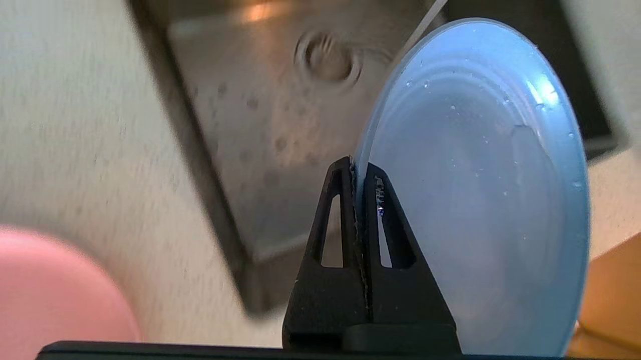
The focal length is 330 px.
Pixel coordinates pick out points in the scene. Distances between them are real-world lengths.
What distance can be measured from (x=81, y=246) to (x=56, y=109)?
115mm

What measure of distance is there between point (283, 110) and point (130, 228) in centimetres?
33.9

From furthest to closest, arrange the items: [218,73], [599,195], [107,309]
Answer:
1. [218,73]
2. [599,195]
3. [107,309]

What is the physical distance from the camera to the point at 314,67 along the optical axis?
1.847 feet

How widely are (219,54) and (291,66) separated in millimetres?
119

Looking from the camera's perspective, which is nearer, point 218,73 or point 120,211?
point 120,211

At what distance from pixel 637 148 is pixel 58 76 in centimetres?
63.5

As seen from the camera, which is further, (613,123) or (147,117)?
(613,123)

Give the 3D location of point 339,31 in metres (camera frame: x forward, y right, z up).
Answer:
(0.578, 0.037, 0.272)

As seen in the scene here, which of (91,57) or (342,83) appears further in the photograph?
(342,83)

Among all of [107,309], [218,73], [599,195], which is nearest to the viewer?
[107,309]

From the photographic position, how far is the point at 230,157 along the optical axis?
0.518 metres

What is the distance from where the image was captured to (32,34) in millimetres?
268

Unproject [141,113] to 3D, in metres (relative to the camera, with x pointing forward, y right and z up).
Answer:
(0.282, -0.153, 0.062)

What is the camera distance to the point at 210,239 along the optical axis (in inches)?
10.90

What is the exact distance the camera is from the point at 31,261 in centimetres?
22.9

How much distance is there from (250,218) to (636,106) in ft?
1.776

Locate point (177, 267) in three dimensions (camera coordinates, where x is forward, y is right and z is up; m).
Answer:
(0.267, -0.116, -0.069)

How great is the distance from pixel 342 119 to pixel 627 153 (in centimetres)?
38.8

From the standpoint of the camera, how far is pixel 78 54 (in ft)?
0.902

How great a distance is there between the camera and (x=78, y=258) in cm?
23.5

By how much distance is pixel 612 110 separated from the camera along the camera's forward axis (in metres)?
0.410

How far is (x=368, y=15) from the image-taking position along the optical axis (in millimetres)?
590
